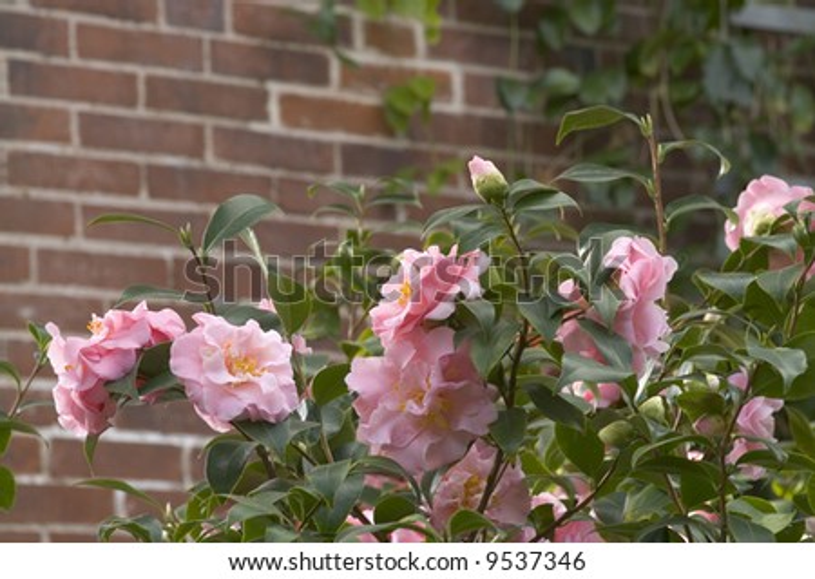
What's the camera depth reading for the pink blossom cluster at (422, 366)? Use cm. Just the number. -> 197
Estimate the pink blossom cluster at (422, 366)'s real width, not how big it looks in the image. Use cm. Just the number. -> 10
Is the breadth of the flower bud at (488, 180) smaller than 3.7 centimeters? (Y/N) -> Y.
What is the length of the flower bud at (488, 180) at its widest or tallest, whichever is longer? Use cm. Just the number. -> 4
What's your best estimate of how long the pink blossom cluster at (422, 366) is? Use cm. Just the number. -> 18
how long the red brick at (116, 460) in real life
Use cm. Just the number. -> 18
